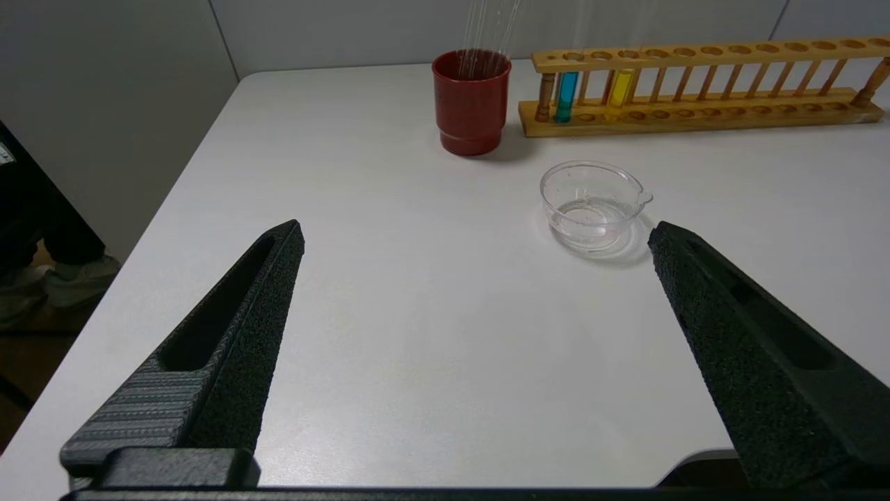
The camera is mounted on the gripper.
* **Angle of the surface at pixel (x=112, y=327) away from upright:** 90 degrees
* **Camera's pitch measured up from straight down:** 43 degrees
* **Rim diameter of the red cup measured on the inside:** 3 inches
